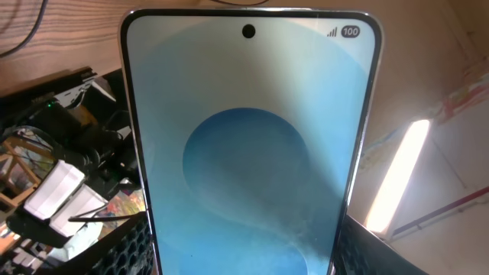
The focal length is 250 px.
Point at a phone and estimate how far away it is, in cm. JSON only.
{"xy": [250, 77], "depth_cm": 6.9}
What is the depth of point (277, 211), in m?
0.09
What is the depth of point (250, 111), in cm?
7.2
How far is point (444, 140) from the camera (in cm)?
204.7
